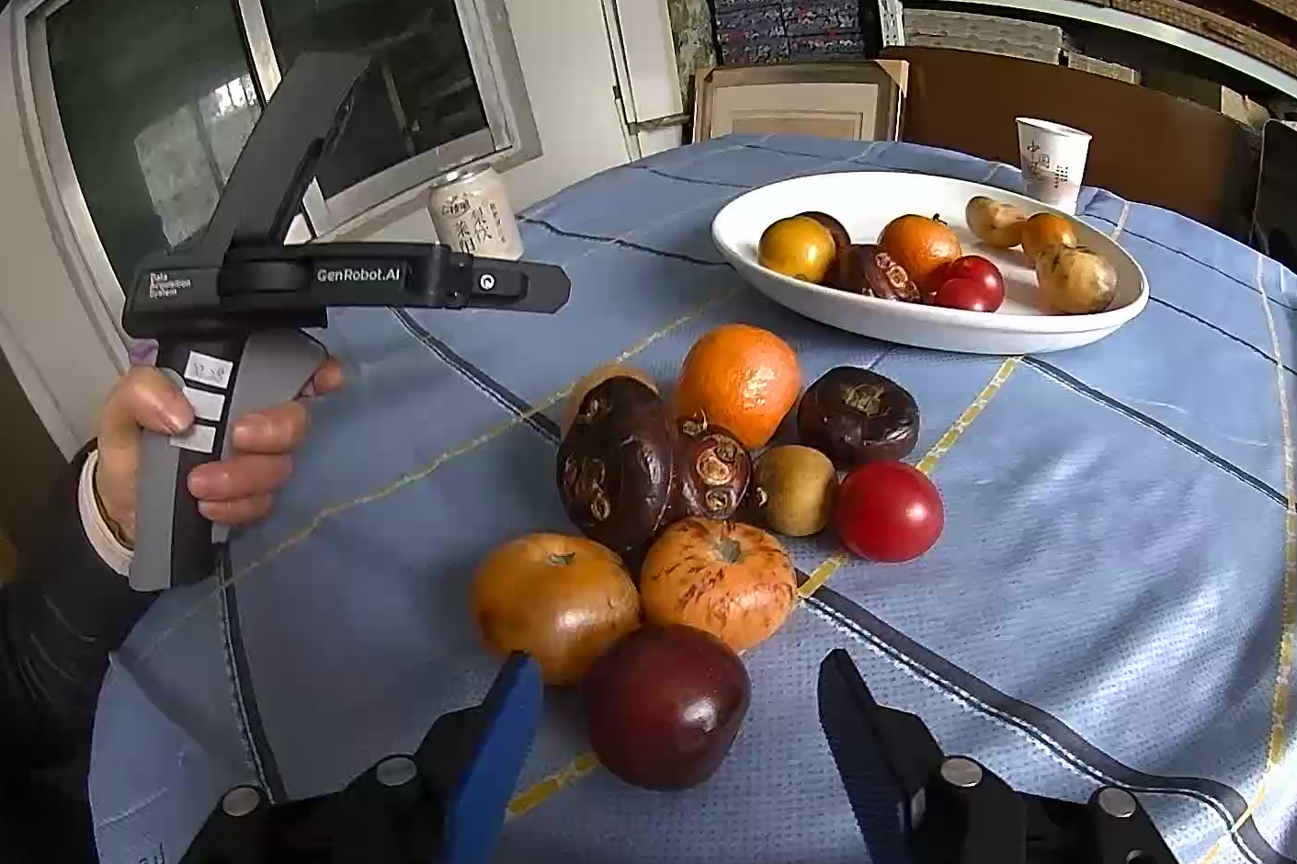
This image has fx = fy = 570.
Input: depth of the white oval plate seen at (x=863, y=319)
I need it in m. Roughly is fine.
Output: Roughly 0.22 m.
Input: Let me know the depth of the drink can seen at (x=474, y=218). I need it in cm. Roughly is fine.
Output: I'd say 37 cm.
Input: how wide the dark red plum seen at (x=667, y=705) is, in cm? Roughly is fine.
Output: 4 cm, roughly.
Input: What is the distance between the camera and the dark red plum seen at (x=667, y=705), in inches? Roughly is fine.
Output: It's 5 in away.
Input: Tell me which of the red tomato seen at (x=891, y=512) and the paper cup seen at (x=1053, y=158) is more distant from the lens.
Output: The paper cup sits farther back.
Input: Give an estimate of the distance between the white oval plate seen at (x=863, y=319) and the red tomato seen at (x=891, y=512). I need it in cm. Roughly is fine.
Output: roughly 11 cm
